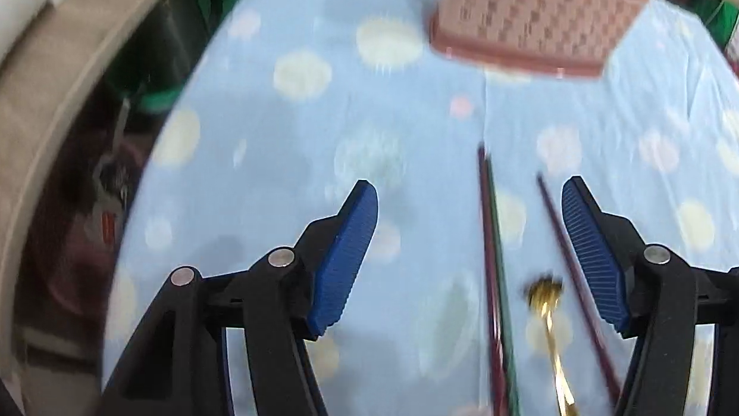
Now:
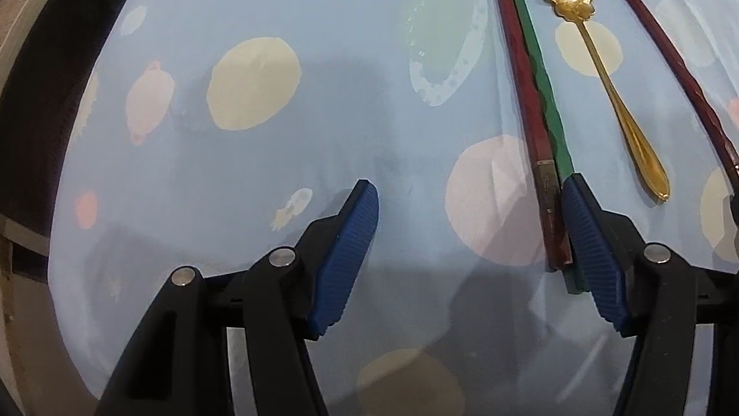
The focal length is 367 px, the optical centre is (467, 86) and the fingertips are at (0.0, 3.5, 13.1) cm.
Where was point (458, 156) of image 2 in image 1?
out of view
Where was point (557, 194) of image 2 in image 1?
out of view
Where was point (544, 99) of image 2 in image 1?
[509, 381]
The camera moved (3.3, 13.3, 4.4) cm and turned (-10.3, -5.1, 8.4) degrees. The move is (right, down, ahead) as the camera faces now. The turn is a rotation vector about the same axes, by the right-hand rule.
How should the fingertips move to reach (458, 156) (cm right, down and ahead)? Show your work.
Same point in image 1: out of view, so can't triangulate
Estimated depth: about 13.3 cm
Right of the camera = (x - centre x) * depth / focal length = (458 - 467) * 13.3 / 367 = -0.3 cm
Down from the camera = (y - centre y) * depth / focal length = (156 - 86) * 13.3 / 367 = 2.5 cm
Offset = (right, down, depth) - fingertips = (-0.3, 2.5, 13.3) - (0.0, 3.5, 13.1) = (-0.3, -1.0, 0.2) cm
Between the fingers? yes
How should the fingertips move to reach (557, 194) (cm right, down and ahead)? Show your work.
Same point in image 1: out of view, so can't triangulate
Estimated depth: about 12.5 cm
Right of the camera: about 3.2 cm
Down from the camera: about 3.9 cm
Offset = (right, down, depth) - fingertips = (3.2, 3.9, 12.5) - (0.0, 3.5, 13.1) = (3.2, 0.4, -0.6) cm
Between the fingers? maybe
